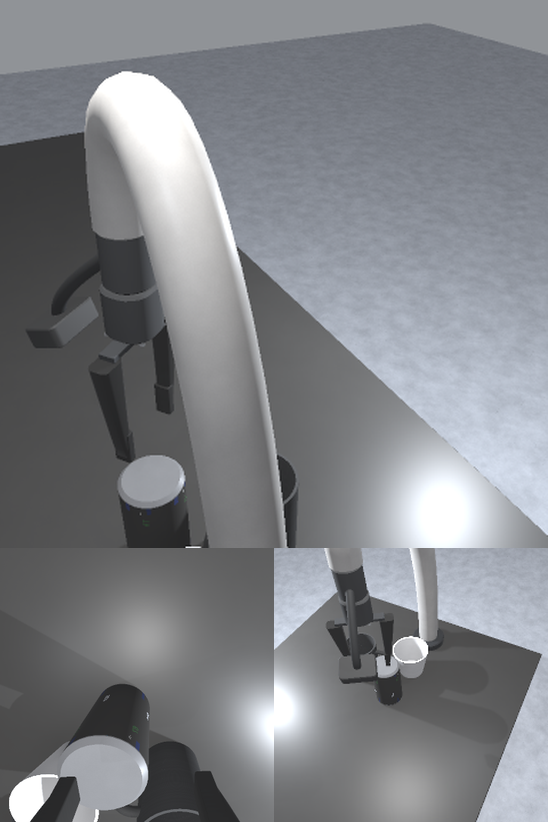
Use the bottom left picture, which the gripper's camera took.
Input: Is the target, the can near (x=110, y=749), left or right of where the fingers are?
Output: It's left for the can near (x=110, y=749).
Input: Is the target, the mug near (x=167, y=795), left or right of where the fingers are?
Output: It's right for the mug near (x=167, y=795).
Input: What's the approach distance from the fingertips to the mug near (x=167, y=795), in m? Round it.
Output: Close to 0.06 m.
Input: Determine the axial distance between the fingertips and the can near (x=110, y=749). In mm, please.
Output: Around 28 mm forward.
